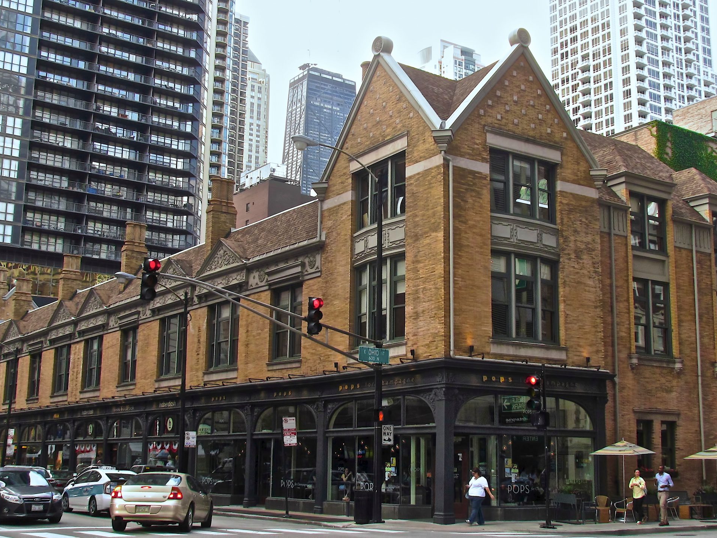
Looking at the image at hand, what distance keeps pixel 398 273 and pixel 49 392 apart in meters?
35.5

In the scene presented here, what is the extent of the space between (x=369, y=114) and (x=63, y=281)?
120 ft

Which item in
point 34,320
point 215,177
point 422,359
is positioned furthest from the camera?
point 34,320

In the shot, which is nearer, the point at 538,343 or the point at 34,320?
the point at 538,343

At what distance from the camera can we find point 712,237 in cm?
3449

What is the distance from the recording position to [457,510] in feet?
85.1

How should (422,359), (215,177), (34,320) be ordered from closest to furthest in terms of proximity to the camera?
(422,359) < (215,177) < (34,320)

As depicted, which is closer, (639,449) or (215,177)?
(639,449)

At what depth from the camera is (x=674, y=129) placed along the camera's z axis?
134 feet

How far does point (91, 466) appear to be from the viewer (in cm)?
3096

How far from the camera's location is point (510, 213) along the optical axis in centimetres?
2857

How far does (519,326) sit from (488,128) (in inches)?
254

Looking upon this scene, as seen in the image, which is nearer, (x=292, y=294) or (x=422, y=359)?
(x=422, y=359)

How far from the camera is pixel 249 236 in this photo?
133 feet

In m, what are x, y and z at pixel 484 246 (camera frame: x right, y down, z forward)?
(3.93, -0.71, 27.61)

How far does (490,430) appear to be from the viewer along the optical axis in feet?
86.7

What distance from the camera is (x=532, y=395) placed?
2378 centimetres

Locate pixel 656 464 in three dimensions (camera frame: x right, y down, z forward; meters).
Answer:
(10.36, 6.81, 30.66)

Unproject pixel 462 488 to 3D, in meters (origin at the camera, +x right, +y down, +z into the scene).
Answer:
(3.05, 6.46, 26.02)

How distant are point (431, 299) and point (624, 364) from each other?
8266 millimetres

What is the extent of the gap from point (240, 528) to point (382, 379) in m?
6.75

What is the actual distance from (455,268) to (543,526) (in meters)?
7.79

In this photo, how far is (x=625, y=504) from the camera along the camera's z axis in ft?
90.5
